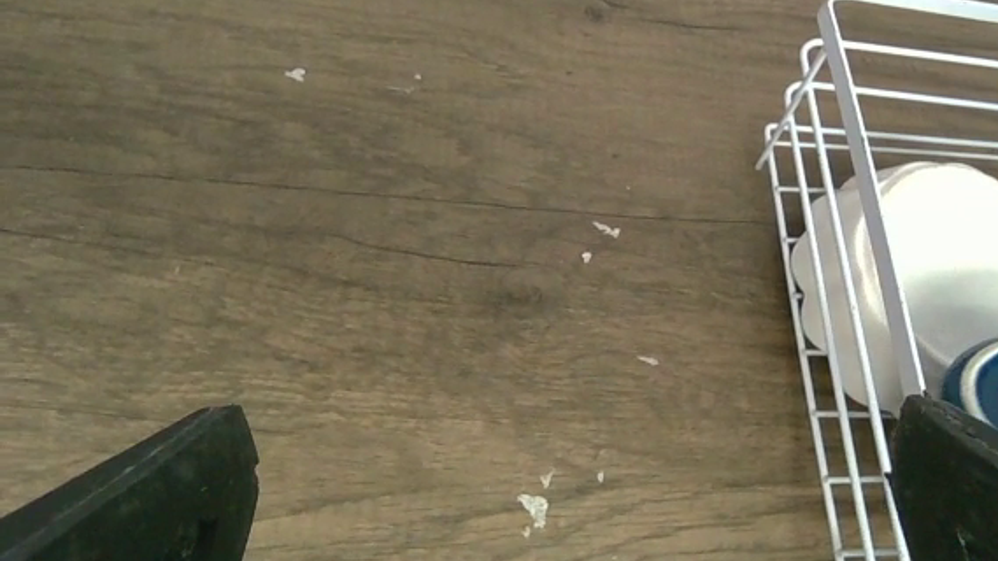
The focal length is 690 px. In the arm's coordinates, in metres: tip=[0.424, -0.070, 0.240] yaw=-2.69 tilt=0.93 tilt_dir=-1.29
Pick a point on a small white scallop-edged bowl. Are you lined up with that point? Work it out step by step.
Small white scallop-edged bowl: pixel (984, 269)
Going straight down, the gripper lands at: (458, 518)
Error right in the picture ≈ 0.240 m
Error up in the picture ≈ 0.106 m
Picture right, in the arm's axes = (cos(yaw), sin(yaw)) = (cos(-2.69), sin(-2.69)) = (-0.900, -0.436)
Picture up, in the arm's axes = (-sin(yaw), cos(yaw)) = (0.436, -0.900)
Move = error right × picture right + error up × picture up = 0.240 × (-0.900, -0.436) + 0.106 × (0.436, -0.900) = (-0.170, -0.200) m
Target = tip + move = (0.424, -0.070) + (-0.170, -0.200) = (0.254, -0.270) m
Length of the move = √((-0.170)² + (-0.200)²) = 0.262 m
Lined up (within 0.02 m)? 0.262 ≥ 0.02, so no
